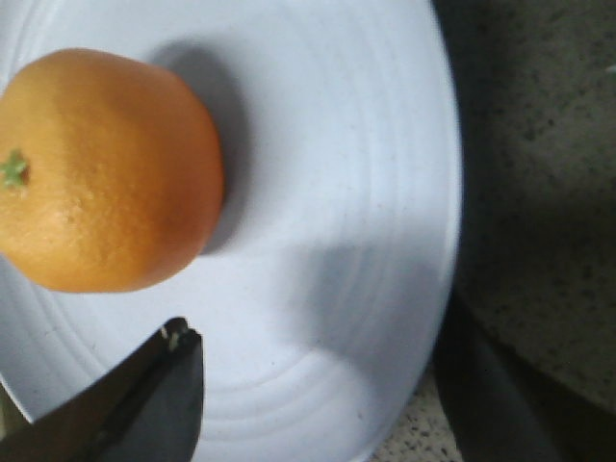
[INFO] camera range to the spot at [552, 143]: 119 mm
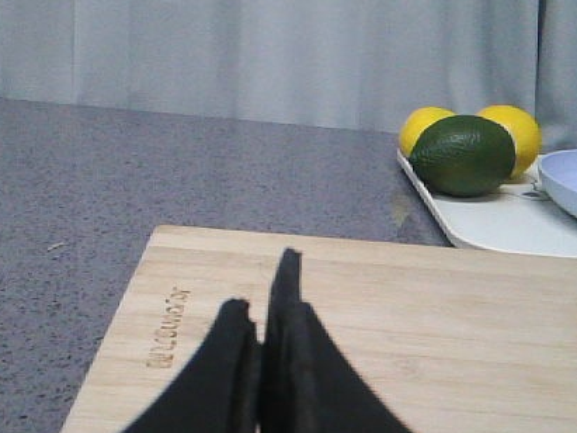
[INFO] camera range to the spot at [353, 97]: 783 mm
